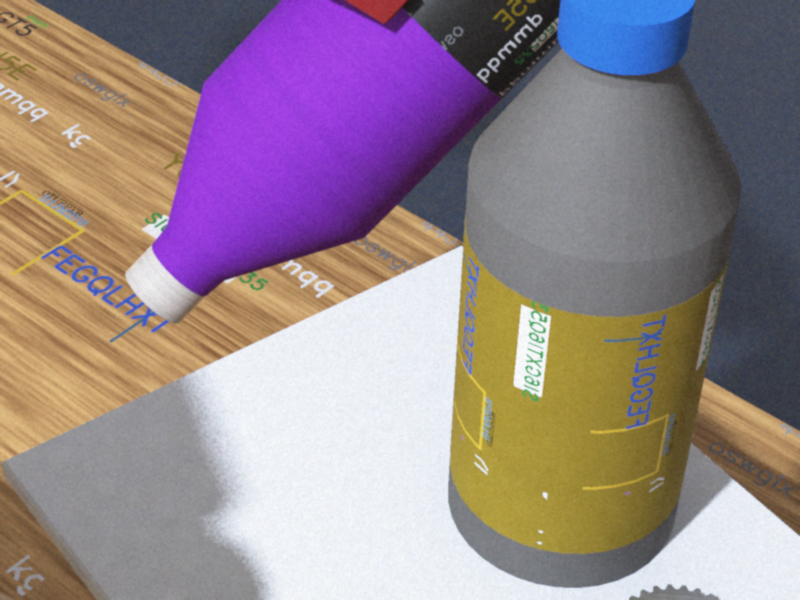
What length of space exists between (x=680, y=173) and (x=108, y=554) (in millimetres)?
197

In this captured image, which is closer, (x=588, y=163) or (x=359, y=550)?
(x=588, y=163)

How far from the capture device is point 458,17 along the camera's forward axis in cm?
61.3

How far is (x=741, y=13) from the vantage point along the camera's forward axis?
250.3cm

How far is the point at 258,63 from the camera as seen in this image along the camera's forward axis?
24.93 inches

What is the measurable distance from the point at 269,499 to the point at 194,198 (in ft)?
0.631

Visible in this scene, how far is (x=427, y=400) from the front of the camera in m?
0.524

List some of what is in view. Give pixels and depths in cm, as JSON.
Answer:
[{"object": "bottle", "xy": [588, 300], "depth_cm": 39.9}]

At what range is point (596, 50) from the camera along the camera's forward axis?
0.376 m

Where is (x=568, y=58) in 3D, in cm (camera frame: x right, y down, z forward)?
(3.9, -5.5, 38.8)

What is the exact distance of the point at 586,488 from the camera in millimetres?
443

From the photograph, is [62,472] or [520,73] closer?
[62,472]

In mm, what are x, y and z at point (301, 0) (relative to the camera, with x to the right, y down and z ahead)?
(-37, -112, 634)

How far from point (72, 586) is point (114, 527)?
13.69 inches

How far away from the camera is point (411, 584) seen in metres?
0.470

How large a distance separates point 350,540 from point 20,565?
1.269 feet

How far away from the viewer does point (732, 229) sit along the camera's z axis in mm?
410

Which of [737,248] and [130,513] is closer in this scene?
[130,513]
